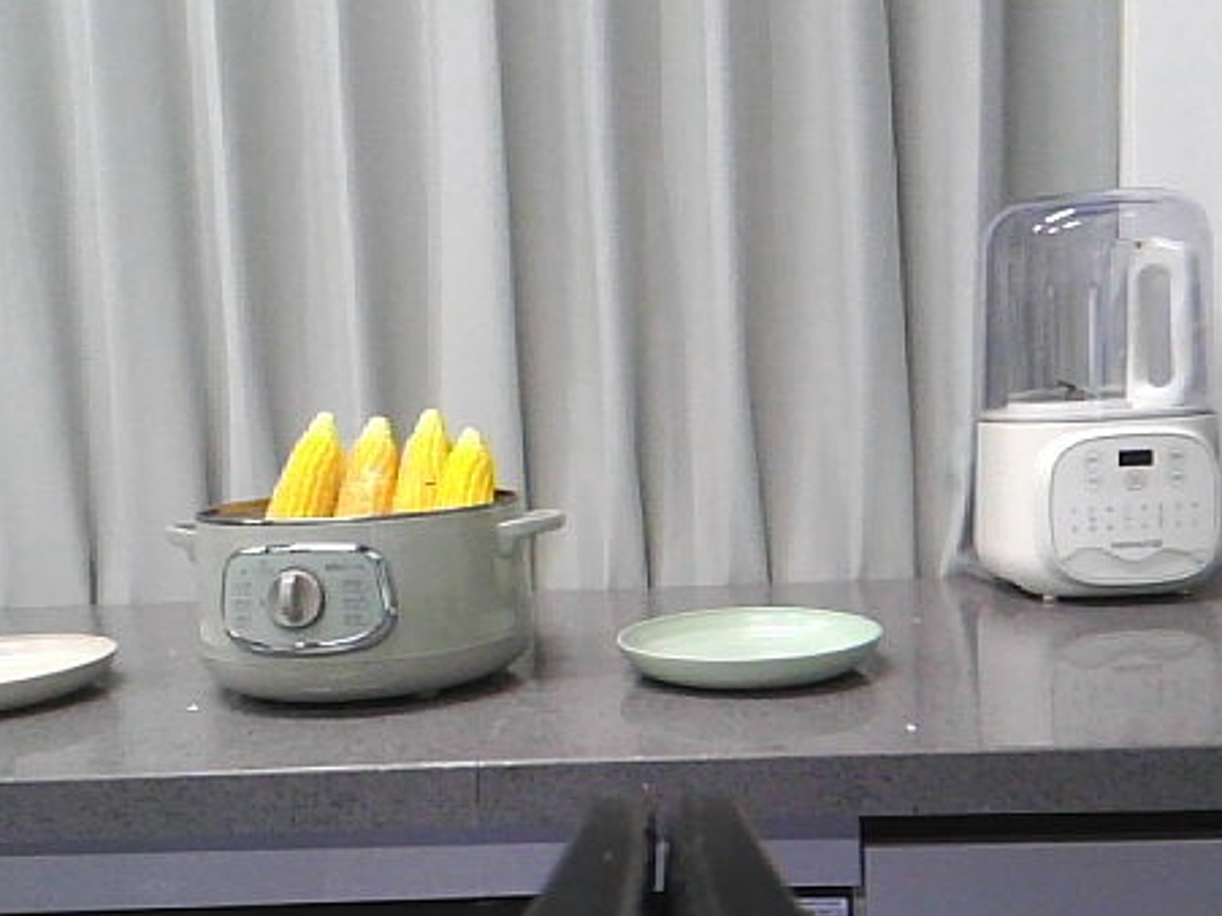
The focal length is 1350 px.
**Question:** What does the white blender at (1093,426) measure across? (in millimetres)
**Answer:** 213 millimetres

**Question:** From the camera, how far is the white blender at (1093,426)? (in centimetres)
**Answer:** 119.0 centimetres

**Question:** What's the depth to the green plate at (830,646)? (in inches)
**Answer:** 39.8 inches

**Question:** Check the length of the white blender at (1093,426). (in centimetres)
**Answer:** 35.6 centimetres

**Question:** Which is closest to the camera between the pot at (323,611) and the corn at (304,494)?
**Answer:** the pot

